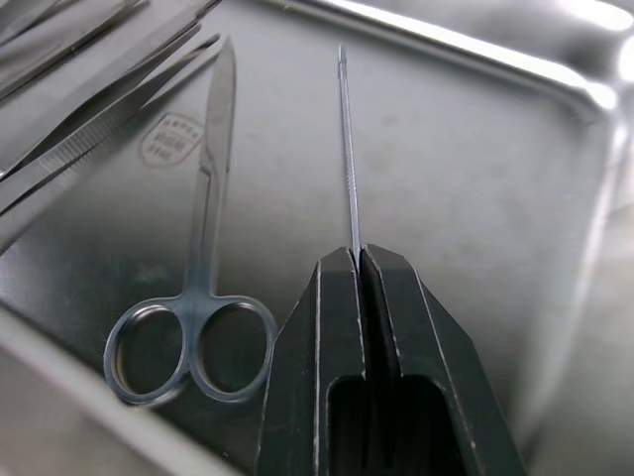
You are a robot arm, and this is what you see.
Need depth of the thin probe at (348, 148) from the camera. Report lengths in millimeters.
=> 124mm
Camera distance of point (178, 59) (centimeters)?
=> 15.0cm
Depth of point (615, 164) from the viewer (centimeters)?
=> 11.7cm
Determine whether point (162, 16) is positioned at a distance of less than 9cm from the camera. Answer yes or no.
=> no
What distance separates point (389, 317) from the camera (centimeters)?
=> 6.8cm
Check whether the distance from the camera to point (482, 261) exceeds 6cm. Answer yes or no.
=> yes
